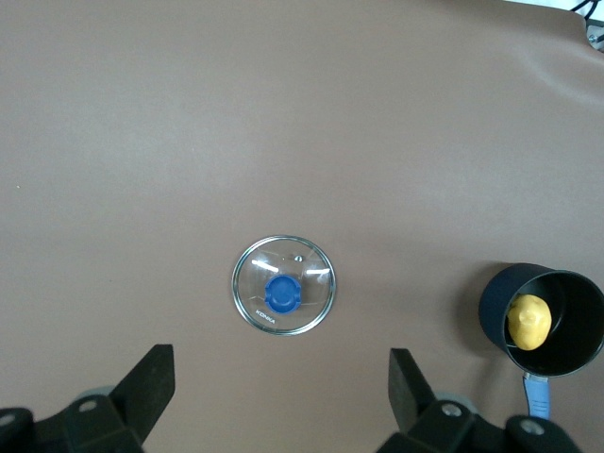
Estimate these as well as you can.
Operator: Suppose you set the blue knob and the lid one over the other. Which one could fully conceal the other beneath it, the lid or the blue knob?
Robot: the lid
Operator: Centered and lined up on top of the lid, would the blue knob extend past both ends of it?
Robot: no
